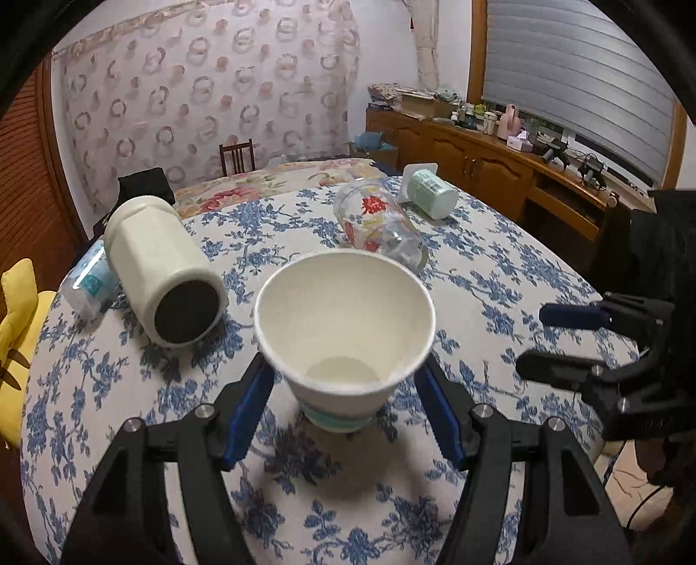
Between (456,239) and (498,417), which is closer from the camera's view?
(498,417)

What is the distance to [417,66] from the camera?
1.630 m

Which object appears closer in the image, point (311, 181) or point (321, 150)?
point (311, 181)

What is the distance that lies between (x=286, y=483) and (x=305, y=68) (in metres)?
2.205

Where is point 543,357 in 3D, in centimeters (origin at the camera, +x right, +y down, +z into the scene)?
(10.3, 3.6, 10.8)

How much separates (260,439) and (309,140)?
215.6 centimetres

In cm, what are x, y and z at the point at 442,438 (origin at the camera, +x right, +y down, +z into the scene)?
(3.2, 5.0, 7.5)

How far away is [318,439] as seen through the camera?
5.39 inches

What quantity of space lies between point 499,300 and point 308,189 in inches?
12.18

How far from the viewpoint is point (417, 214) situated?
0.340 m

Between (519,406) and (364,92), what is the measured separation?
2.383m

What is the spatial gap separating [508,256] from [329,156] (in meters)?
2.056

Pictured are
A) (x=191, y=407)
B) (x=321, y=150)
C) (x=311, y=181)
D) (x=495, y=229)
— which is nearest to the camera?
(x=191, y=407)

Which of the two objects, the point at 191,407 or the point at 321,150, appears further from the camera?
the point at 321,150

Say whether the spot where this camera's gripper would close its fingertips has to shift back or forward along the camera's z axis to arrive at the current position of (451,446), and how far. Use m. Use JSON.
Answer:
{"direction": "back", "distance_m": 0.065}

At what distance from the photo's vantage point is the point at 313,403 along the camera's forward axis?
9.4 cm

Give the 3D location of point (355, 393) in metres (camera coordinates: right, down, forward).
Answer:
(0.003, 0.033, 0.080)

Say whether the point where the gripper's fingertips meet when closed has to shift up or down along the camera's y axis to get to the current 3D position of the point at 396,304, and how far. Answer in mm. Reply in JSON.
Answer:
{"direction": "up", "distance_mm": 27}

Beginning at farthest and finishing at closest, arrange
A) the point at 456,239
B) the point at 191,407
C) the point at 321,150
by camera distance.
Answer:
the point at 321,150, the point at 456,239, the point at 191,407

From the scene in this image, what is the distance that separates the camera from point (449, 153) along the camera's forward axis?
4.480 feet

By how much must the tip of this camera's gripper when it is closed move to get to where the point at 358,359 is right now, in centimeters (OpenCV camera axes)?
(0.7, 0.5, 1.4)

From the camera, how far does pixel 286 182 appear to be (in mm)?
1120

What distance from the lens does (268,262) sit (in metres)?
0.256

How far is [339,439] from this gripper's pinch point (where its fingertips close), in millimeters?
53

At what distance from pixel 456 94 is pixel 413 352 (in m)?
2.009

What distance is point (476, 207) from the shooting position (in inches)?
14.68

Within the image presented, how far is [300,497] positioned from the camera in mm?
110
